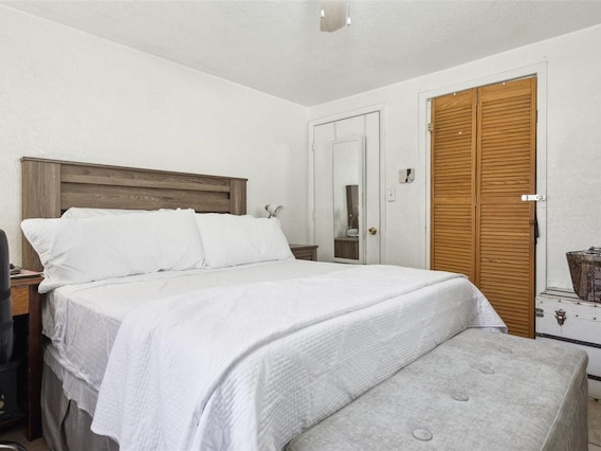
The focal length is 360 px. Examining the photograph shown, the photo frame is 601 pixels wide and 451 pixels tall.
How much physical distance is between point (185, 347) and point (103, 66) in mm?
2375

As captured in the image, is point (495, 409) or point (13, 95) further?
point (13, 95)

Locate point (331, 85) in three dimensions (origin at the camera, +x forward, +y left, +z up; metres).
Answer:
(3.43, -0.30, 1.34)

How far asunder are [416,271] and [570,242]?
4.19 feet

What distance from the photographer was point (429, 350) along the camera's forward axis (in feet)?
4.98

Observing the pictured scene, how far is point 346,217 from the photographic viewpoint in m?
3.82

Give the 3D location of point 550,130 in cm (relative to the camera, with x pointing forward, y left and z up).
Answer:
(253, -180, 68)

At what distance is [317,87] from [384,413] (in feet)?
10.2

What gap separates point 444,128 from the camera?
10.1ft

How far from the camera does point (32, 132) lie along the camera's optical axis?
226 centimetres

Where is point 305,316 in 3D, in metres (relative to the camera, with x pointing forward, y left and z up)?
(1.13, -0.02, -0.28)

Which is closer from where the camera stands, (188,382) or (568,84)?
(188,382)

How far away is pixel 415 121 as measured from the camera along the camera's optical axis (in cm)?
326

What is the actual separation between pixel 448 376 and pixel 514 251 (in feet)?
6.16

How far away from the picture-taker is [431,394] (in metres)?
1.11

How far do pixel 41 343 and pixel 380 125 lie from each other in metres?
3.11

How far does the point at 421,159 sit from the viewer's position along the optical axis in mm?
3222

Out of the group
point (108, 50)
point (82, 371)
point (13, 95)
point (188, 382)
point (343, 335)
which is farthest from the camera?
point (108, 50)

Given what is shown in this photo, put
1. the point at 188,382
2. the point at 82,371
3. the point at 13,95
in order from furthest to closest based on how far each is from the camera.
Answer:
the point at 13,95
the point at 82,371
the point at 188,382

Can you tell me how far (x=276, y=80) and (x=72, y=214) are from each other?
6.77ft

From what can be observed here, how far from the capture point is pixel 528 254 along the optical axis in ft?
8.64

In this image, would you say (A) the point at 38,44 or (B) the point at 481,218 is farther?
(B) the point at 481,218

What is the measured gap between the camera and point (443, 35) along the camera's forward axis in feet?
8.12
